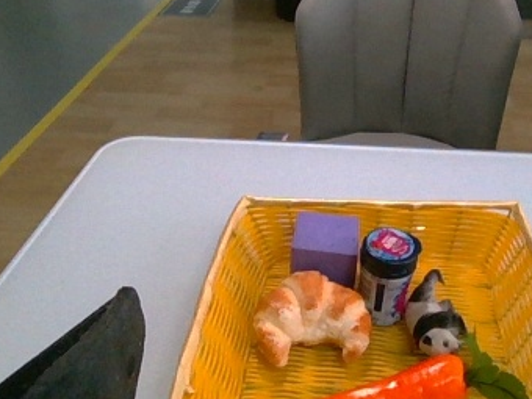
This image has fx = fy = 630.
**Question:** From the camera's view, to sweep the green leaf at pixel column 485, row 377 away from the gripper, do you sweep to the left?
A) yes
B) no
**Answer:** B)

**Question:** Which vertical edge of the picture, left or right, is furthest from the green leaf at pixel column 485, row 377?
A) left
B) right
**Answer:** A)

